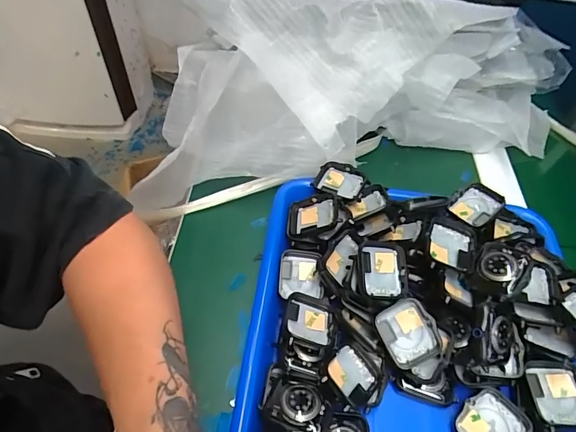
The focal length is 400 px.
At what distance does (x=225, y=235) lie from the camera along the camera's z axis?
0.37 metres

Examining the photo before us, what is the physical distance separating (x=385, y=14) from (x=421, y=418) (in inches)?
12.84

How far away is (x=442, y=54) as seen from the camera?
36.4 cm

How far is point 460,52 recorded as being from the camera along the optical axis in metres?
0.37

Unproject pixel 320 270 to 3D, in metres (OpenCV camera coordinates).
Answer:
(0.025, 0.041, 0.304)

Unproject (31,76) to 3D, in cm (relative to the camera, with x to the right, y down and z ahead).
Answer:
(-83.7, -45.5, 129.2)

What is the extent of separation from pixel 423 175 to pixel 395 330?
203mm

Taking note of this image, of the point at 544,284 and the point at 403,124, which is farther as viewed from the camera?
the point at 403,124

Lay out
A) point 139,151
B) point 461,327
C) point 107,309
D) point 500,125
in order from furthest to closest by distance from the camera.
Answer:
point 139,151, point 500,125, point 461,327, point 107,309

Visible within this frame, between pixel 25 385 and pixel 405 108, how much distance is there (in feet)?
1.54

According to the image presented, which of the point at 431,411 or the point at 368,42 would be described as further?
the point at 368,42

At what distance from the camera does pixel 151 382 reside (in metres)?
0.21

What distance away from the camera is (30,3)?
3.790 feet

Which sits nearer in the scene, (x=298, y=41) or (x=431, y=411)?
(x=431, y=411)

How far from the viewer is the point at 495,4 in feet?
1.14

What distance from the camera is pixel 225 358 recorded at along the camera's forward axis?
30.1 cm

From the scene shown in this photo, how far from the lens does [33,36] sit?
1217 millimetres

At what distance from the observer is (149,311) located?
0.25 meters

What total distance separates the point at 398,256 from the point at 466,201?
0.11 meters

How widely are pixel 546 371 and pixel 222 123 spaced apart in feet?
1.17

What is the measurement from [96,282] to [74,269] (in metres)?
0.03

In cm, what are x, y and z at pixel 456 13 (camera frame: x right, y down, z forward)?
(14.5, -17.3, 33.9)

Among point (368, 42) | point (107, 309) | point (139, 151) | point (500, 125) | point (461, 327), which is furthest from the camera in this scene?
point (139, 151)
